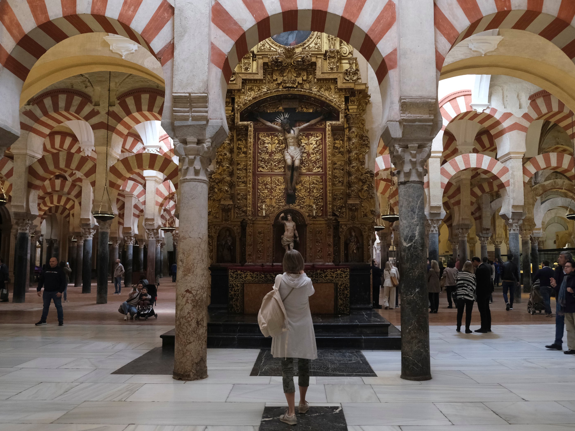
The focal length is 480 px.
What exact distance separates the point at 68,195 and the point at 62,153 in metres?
5.89

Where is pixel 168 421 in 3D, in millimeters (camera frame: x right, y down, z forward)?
(-820, 1423, 3289)

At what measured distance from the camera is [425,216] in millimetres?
11838

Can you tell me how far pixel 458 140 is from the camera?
14257mm

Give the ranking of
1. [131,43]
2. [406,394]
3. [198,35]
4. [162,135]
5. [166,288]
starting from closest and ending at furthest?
[406,394] < [198,35] < [131,43] < [162,135] < [166,288]

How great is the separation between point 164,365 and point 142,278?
5.58 meters

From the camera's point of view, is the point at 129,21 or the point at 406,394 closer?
the point at 406,394

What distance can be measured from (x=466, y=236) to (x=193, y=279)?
43.2 ft

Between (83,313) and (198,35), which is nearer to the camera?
(198,35)

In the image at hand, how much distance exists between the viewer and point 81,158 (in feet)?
42.9

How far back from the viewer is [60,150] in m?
14.9

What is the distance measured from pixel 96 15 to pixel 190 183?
2059mm

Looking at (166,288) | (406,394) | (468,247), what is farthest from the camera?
(468,247)

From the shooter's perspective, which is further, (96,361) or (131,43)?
(131,43)

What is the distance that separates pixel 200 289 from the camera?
14.7ft

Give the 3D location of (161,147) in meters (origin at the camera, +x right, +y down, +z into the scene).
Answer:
(-3.93, -2.12, 14.93)

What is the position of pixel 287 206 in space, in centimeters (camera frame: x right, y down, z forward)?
(-1, -16, 870)

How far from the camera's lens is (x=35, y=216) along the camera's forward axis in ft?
41.2

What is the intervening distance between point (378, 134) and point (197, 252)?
235 inches

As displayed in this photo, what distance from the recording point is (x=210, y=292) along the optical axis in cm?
873

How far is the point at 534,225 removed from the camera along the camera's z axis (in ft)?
51.8

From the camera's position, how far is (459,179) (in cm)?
1623

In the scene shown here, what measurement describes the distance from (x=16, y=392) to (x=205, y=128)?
9.27 feet
